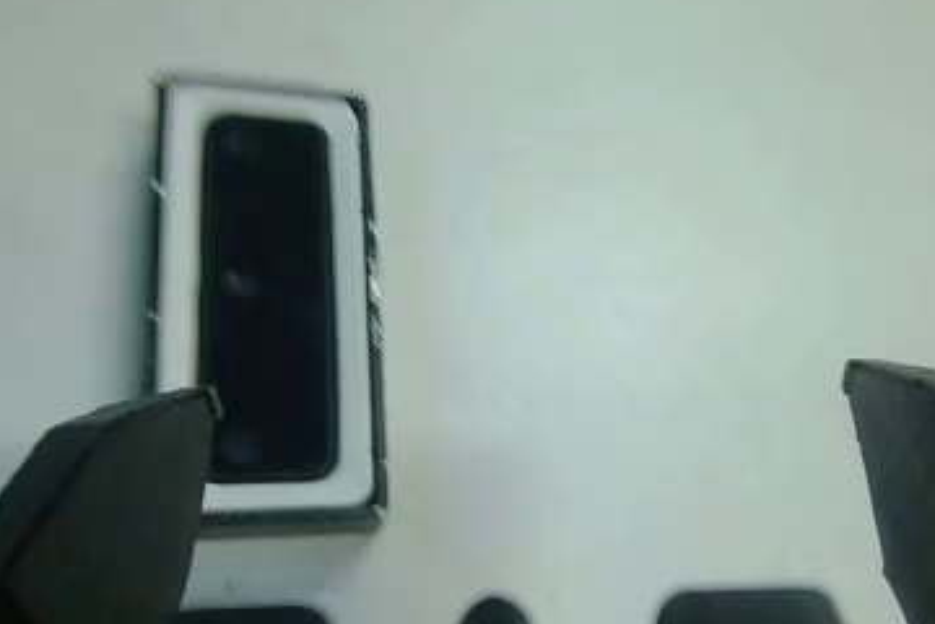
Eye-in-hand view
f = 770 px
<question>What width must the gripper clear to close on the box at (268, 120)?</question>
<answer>Approx. 5.0 cm</answer>
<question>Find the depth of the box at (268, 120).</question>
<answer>Approx. 19.2 cm</answer>
